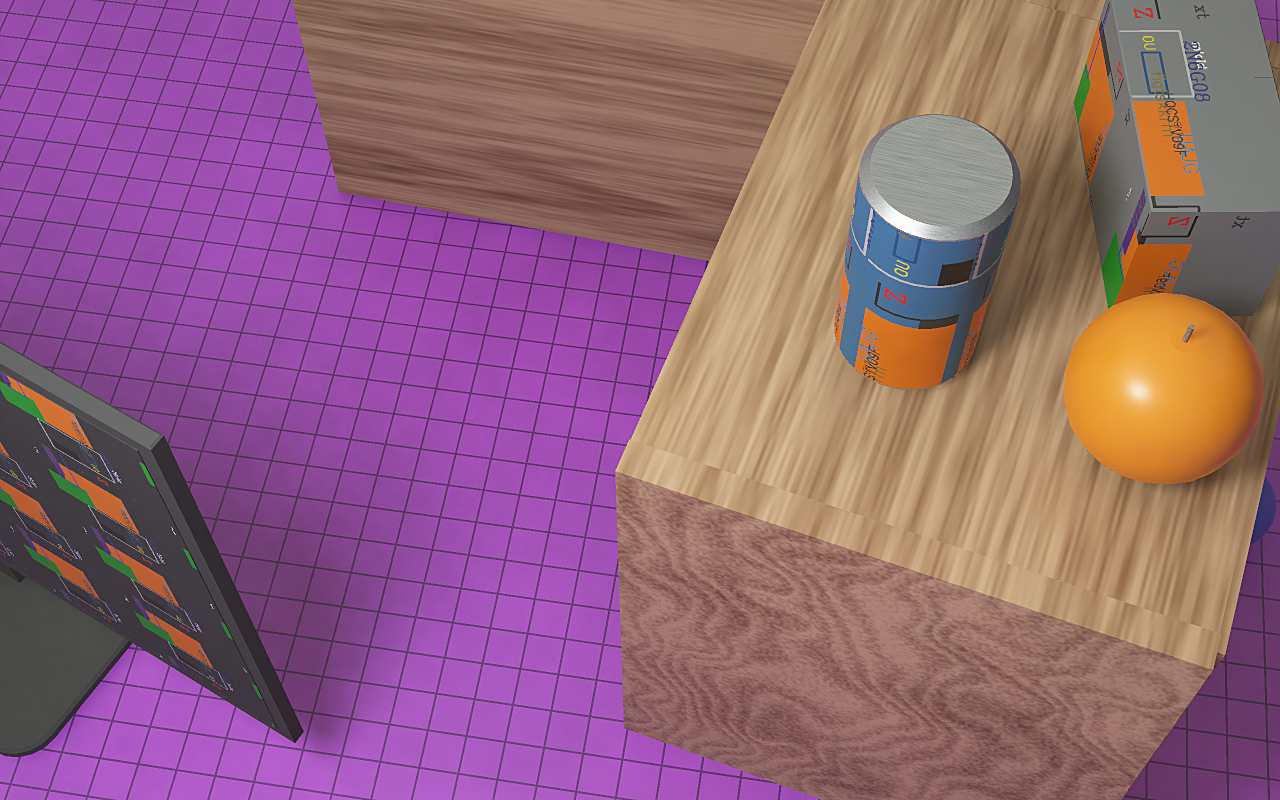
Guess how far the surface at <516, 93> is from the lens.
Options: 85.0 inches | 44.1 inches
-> 44.1 inches
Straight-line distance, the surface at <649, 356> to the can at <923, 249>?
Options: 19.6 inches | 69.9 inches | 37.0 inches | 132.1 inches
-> 19.6 inches
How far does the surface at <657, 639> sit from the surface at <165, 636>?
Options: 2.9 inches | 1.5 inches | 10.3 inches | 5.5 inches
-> 10.3 inches
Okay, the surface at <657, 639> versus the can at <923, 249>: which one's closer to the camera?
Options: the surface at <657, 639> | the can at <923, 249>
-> the can at <923, 249>
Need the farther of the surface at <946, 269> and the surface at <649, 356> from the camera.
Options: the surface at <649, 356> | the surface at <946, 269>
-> the surface at <649, 356>
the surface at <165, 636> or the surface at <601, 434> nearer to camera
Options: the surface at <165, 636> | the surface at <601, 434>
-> the surface at <165, 636>
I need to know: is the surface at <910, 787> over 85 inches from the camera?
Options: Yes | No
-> No
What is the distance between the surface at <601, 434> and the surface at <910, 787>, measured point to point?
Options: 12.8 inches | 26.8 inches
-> 12.8 inches
